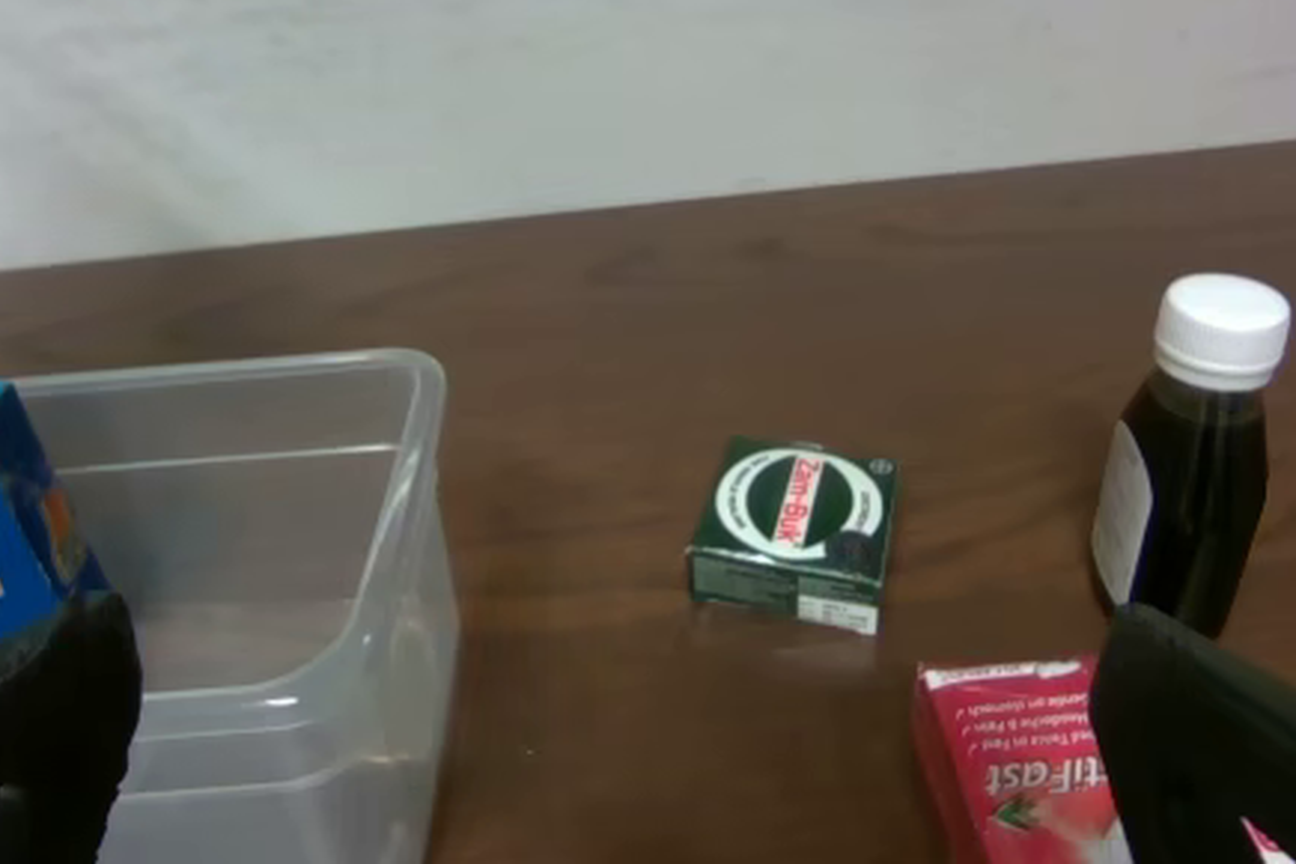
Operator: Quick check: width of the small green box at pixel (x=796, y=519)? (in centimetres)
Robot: 6.0 cm
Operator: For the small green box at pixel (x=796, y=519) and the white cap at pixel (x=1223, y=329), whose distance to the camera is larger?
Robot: The small green box
